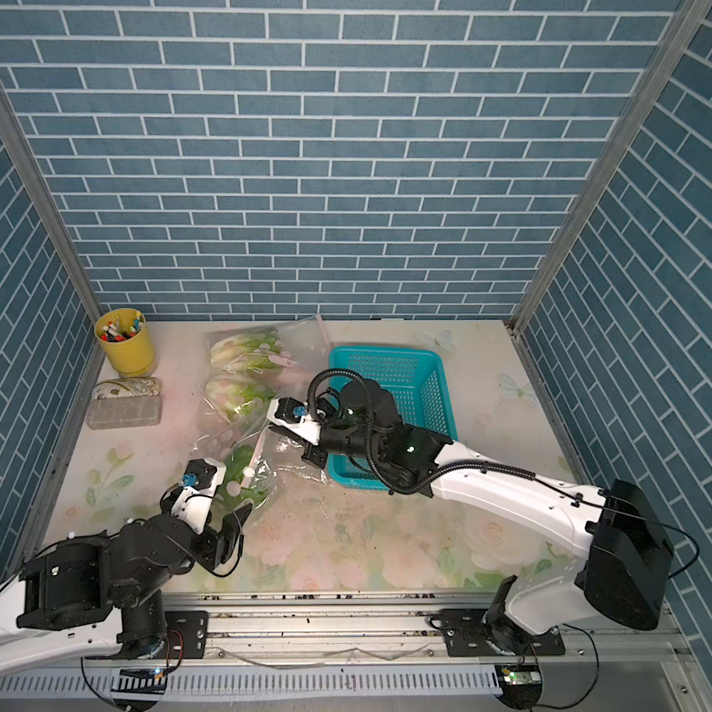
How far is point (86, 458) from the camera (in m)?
0.971
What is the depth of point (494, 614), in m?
0.661
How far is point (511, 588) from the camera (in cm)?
66.5
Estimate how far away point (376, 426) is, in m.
0.586
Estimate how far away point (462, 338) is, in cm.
122.4
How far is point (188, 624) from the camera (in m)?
0.757
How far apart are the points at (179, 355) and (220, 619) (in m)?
0.635
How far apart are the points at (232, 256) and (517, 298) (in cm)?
78.7
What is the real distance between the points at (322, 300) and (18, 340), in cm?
73.1
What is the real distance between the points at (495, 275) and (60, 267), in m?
1.106
